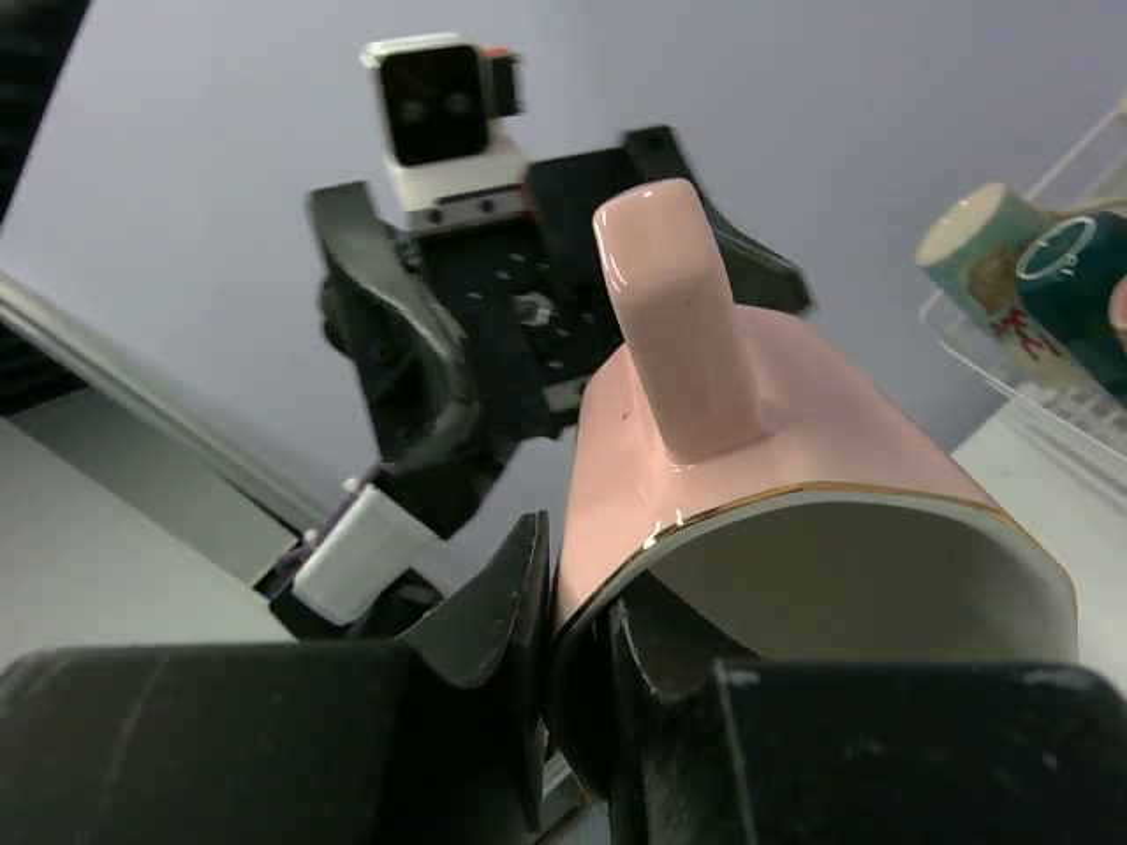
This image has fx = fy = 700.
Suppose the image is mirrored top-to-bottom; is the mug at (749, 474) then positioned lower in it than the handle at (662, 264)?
No.
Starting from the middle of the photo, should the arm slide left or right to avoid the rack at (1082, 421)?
Left.
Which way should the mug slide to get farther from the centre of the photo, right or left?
Right.
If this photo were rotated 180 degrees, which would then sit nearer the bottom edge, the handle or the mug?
The handle.
